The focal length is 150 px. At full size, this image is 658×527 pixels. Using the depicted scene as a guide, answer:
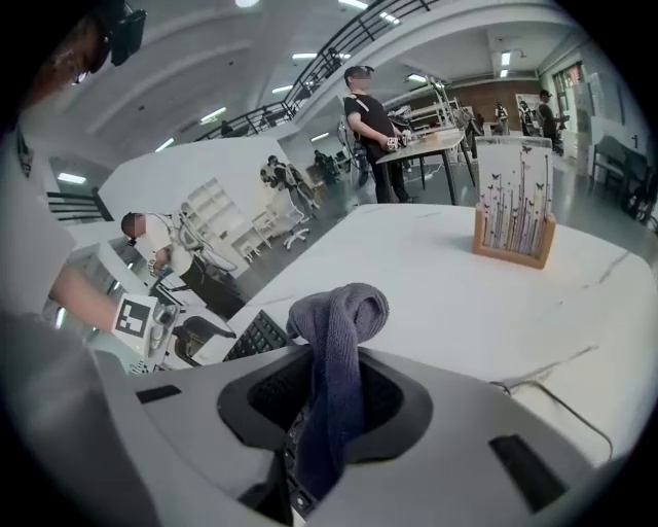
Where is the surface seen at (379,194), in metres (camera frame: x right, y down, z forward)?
(0.498, -0.735, 1.407)

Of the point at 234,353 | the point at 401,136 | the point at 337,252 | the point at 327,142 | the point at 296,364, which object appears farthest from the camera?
the point at 327,142

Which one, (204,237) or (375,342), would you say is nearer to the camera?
(375,342)

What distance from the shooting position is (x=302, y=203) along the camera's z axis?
2.956 m

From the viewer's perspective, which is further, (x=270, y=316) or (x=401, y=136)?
(x=401, y=136)

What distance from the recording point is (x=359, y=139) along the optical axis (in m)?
1.120

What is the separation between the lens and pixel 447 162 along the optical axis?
77.9 centimetres

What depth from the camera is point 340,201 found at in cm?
304.5

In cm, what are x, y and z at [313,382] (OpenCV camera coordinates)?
(-1.1, 7.8, 9.2)

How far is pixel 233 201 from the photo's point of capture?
273.3cm

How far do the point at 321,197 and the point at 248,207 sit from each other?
169.5 cm

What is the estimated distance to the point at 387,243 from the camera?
0.885ft

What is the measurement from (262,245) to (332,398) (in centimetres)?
346.1

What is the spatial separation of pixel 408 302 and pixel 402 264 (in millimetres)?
67

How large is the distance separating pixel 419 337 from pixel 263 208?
3.585 metres

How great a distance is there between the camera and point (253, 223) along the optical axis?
9.685ft

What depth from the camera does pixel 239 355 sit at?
0.216 metres

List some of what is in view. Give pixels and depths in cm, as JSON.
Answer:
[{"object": "cloth", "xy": [335, 350], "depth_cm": 8.2}]
